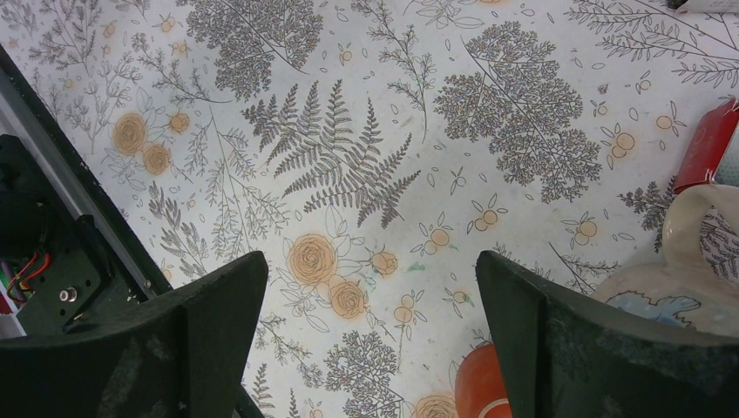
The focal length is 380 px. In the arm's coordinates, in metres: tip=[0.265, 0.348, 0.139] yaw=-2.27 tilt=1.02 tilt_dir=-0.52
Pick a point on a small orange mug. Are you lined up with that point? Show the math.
Small orange mug: pixel (481, 396)
Going straight down, the gripper lands at: (421, 259)
Error right in the picture ≈ 0.040 m
Error up in the picture ≈ -0.075 m
Picture right, in the arm's axes = (cos(yaw), sin(yaw)) = (cos(-2.27), sin(-2.27)) = (-0.644, -0.765)
Picture up, in the arm's axes = (-sin(yaw), cos(yaw)) = (0.765, -0.644)
Move = error right * picture right + error up * picture up = 0.040 * (-0.644, -0.765) + (-0.075) * (0.765, -0.644) = (-0.083, 0.018) m
New position = tip + move = (0.265, 0.348) + (-0.083, 0.018) = (0.182, 0.366) m
Length of the move = sqrt((-0.083)^2 + 0.018^2) = 0.085 m
Lined up (within 0.02 m)? 0.085 >= 0.02, so no
